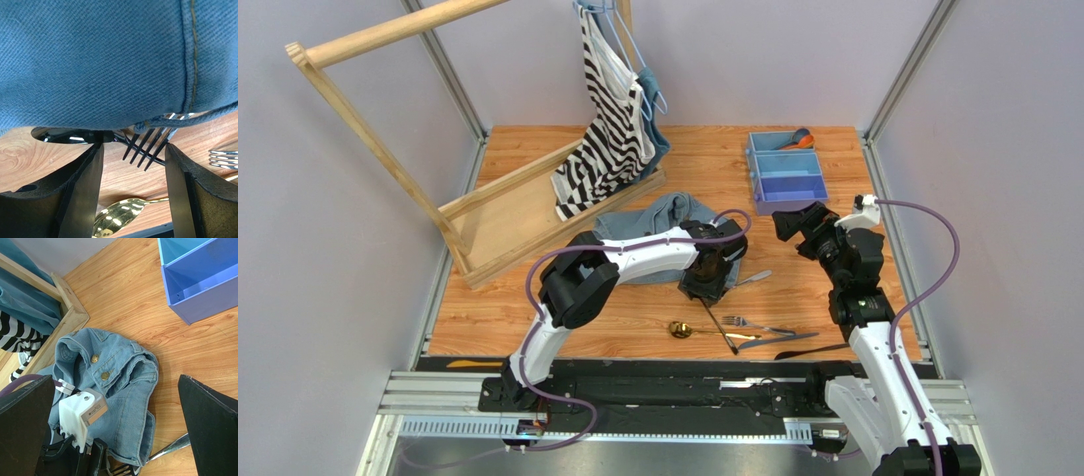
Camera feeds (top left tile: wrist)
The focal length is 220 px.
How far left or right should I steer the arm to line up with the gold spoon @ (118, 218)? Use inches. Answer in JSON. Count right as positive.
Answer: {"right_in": -0.5}
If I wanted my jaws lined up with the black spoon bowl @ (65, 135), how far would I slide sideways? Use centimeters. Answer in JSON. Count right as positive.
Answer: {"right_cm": -4.4}
